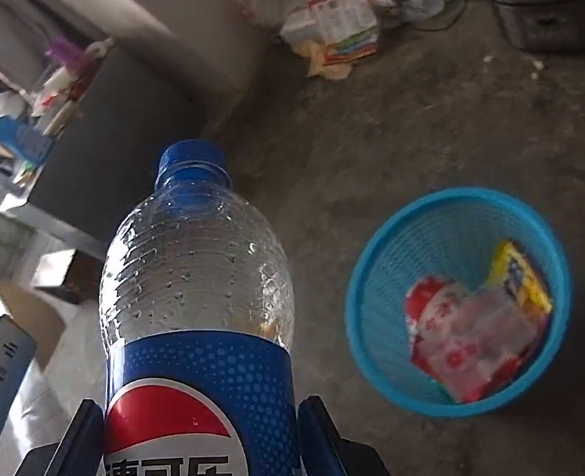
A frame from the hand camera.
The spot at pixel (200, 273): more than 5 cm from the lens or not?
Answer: Yep
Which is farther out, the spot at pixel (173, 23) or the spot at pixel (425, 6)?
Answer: spot at pixel (173, 23)
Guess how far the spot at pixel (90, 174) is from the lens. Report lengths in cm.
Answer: 106.1
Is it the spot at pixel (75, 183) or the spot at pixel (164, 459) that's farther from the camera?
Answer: spot at pixel (75, 183)
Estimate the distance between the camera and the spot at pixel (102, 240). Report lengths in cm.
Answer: 109.6
